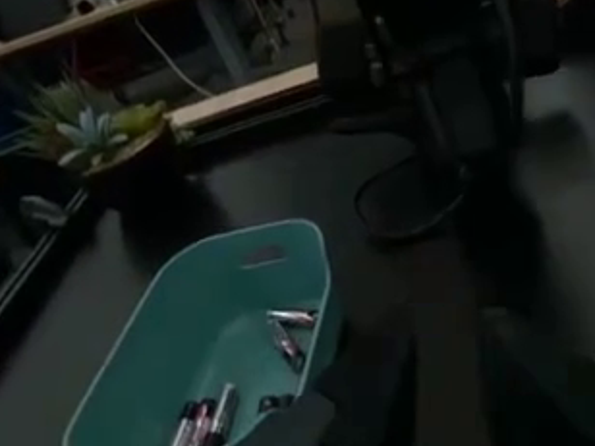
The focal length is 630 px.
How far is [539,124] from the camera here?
0.452 m

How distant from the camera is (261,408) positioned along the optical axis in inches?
13.01

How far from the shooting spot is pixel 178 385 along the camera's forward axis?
0.355 m

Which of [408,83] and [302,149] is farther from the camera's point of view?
[302,149]

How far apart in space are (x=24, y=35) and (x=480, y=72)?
9.606 feet

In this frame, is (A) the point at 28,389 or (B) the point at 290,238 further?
(A) the point at 28,389

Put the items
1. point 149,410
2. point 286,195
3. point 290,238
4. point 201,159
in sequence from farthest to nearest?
point 201,159, point 286,195, point 290,238, point 149,410

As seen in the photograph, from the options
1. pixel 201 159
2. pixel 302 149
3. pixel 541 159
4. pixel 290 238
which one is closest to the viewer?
pixel 290 238

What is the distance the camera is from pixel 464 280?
35.3 cm

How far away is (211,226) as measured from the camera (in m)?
0.536

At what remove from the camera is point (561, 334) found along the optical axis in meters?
0.293

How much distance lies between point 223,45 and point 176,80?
1.145 feet

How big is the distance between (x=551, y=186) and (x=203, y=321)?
0.768 feet

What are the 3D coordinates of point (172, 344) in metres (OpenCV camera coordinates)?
(-0.068, 0.068, 0.360)

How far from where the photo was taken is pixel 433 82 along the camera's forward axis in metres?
0.345

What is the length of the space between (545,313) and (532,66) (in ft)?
0.668

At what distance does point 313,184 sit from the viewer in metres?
0.523

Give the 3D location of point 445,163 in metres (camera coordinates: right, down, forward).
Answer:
(0.086, -0.035, 0.357)

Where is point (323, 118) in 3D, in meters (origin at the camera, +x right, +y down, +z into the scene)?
(0.027, -0.103, 0.623)

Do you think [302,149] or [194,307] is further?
[302,149]

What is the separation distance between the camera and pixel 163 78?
3292 mm

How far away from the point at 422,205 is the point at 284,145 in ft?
0.691

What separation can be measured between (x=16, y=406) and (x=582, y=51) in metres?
0.518
